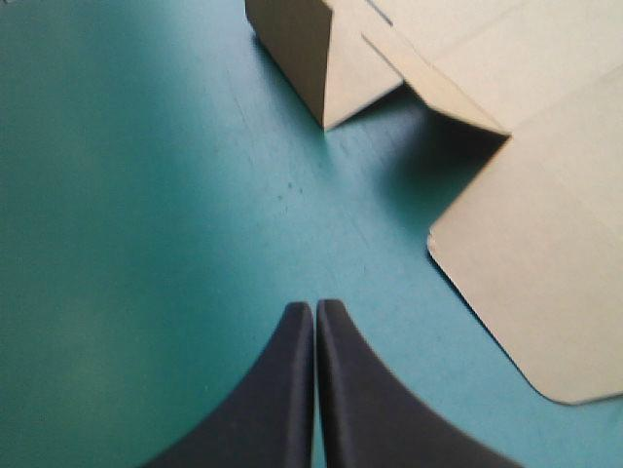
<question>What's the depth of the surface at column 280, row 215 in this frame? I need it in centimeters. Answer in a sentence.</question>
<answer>Along the camera's viewing axis, the surface at column 280, row 215 is 35.6 cm out.</answer>
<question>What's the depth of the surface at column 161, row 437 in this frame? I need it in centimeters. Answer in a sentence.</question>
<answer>Along the camera's viewing axis, the surface at column 161, row 437 is 27.0 cm out.</answer>
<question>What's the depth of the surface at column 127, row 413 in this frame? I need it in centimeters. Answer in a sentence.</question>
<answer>Along the camera's viewing axis, the surface at column 127, row 413 is 28.0 cm out.</answer>
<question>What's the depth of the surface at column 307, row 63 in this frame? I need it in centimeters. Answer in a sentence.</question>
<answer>Along the camera's viewing axis, the surface at column 307, row 63 is 41.0 cm out.</answer>
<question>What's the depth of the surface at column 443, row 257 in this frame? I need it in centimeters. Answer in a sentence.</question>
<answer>Along the camera's viewing axis, the surface at column 443, row 257 is 31.5 cm out.</answer>
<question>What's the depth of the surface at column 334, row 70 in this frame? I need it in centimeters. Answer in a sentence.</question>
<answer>Along the camera's viewing axis, the surface at column 334, row 70 is 44.1 cm out.</answer>
